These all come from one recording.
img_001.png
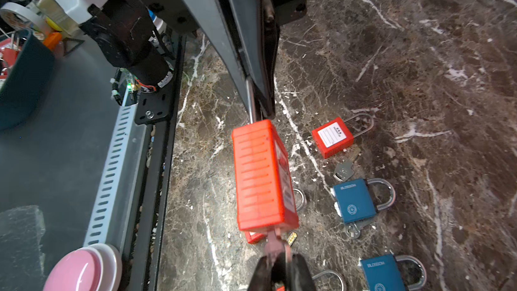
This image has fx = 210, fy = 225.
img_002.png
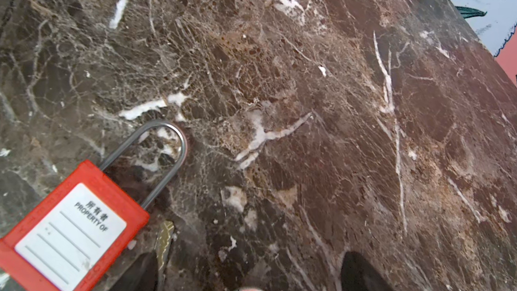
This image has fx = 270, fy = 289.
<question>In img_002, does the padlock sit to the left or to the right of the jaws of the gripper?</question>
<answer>left</answer>
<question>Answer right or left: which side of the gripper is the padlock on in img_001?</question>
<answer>right</answer>
